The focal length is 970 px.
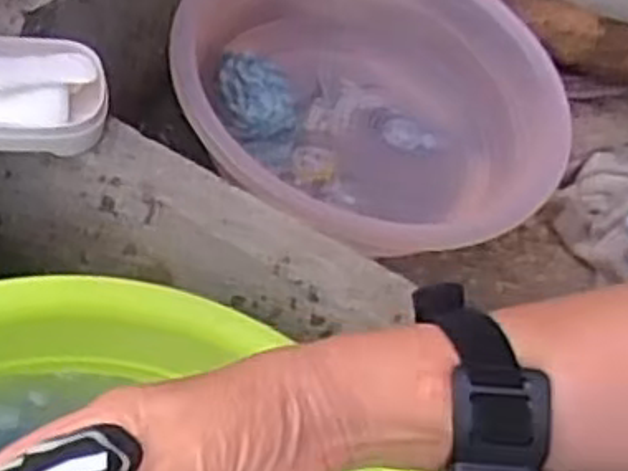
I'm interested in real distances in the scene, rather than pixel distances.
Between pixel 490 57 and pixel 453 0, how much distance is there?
0.08 meters

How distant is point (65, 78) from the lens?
641mm

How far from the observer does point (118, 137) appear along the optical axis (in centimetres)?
66.6

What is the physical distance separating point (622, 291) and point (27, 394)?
0.36 meters

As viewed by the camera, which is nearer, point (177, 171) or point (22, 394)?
point (22, 394)

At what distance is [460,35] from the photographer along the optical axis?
3.763 ft

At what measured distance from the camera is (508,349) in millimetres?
412

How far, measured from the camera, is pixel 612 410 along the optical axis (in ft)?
1.36

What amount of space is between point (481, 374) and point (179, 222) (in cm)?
29.8

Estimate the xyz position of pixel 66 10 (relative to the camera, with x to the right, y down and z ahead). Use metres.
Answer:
(-0.197, -0.180, 0.749)

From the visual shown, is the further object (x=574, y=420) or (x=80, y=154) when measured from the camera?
(x=80, y=154)

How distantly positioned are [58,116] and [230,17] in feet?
1.49

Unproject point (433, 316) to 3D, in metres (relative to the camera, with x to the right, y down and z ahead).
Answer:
(0.049, 0.033, 0.429)

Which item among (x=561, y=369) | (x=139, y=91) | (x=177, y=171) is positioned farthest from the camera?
(x=139, y=91)

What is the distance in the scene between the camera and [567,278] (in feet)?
3.35

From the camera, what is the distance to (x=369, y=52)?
112.2 cm

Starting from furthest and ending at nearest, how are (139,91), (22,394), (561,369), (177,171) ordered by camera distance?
(139,91) > (177,171) > (22,394) > (561,369)

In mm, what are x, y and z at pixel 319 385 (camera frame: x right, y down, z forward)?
(1, 58, 393)

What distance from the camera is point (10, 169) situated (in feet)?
2.27

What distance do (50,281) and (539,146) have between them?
1.968ft

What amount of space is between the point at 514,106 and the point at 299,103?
0.24 meters

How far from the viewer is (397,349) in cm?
41.4

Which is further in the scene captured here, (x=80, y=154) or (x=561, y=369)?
(x=80, y=154)
